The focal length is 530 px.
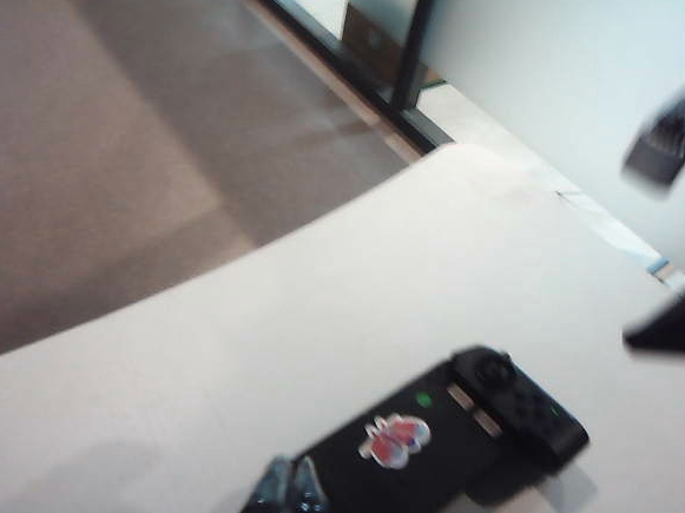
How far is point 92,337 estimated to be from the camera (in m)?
0.384

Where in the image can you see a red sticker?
(393, 439)

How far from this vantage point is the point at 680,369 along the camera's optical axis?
467 millimetres

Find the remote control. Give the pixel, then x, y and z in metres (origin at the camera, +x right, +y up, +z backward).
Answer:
[428, 454], at (0.056, -0.129, -0.347)

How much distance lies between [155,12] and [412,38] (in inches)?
37.28

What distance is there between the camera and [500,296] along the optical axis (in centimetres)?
49.0

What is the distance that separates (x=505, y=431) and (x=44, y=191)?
123.8 cm

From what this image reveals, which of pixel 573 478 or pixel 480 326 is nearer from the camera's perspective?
pixel 573 478

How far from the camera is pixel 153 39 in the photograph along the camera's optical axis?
5.734 feet

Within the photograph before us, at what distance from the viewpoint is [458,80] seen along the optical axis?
1.420 m

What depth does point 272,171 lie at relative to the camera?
4.742ft

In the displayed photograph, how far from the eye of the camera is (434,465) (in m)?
0.343

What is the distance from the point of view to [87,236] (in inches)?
47.22

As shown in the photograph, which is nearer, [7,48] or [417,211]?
[417,211]

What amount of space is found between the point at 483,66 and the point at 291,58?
2.412 ft

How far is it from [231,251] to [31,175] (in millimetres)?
520

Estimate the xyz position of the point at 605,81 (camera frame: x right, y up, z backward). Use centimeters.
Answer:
(53.4, 35.4, -110.0)

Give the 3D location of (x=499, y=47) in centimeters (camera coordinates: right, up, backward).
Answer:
(37.0, 49.2, -127.9)

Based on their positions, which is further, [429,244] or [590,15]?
[590,15]
